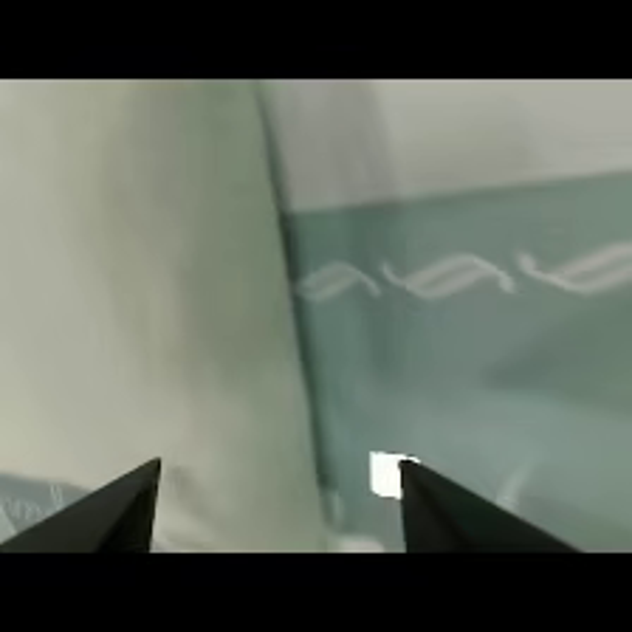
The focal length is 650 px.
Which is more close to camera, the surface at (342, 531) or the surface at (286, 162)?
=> surface at (286, 162)
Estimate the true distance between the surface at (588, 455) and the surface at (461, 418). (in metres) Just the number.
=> 0.029
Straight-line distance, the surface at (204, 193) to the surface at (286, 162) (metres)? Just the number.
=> 0.031
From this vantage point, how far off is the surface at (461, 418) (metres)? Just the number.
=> 0.161
